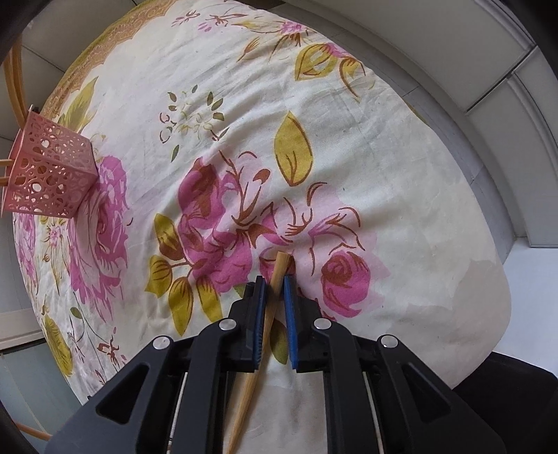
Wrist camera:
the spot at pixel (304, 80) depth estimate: 12.8cm
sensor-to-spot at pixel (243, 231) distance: 13.0cm
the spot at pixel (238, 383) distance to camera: 12.4cm
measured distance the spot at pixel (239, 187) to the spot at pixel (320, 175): 5.0cm
